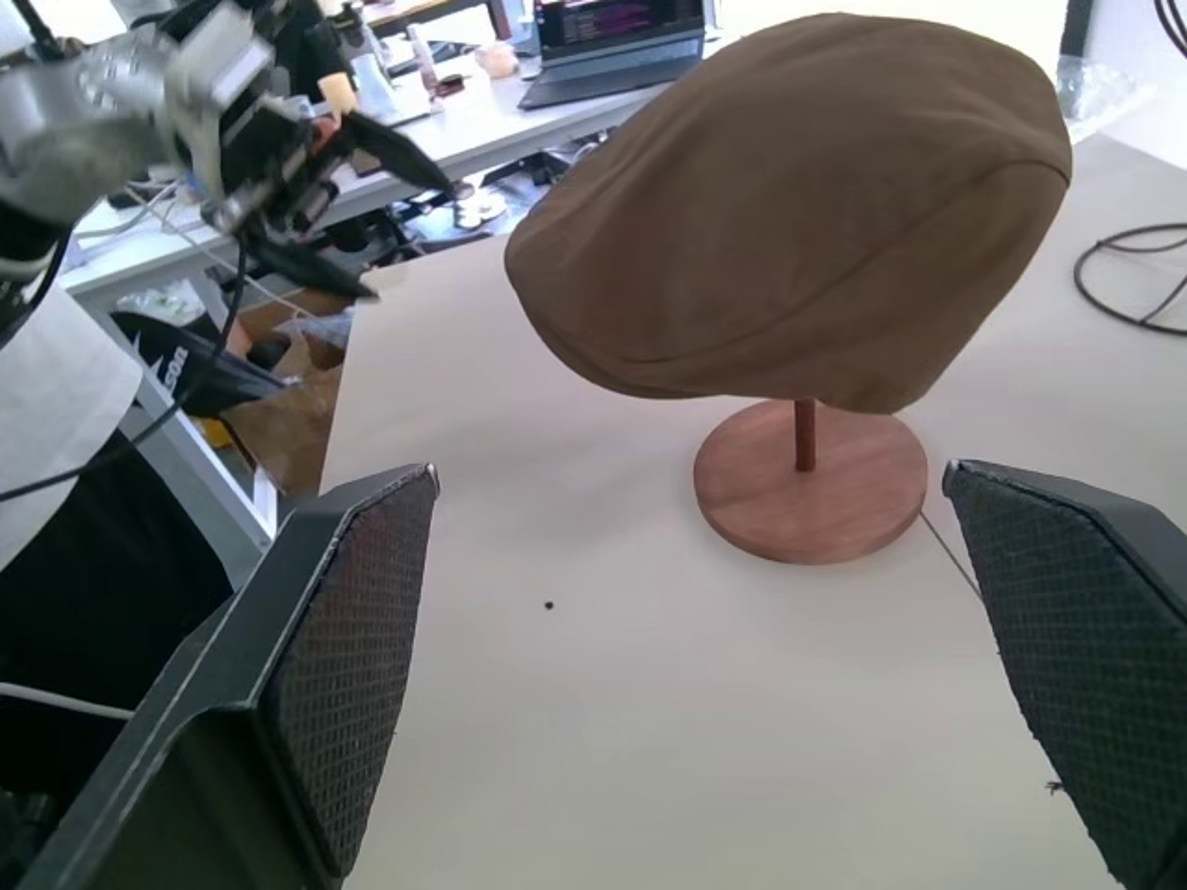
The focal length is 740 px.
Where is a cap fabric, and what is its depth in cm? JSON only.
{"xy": [813, 217], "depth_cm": 27.9}
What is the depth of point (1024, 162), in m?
0.265
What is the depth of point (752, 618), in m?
0.402
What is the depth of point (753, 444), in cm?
49.0
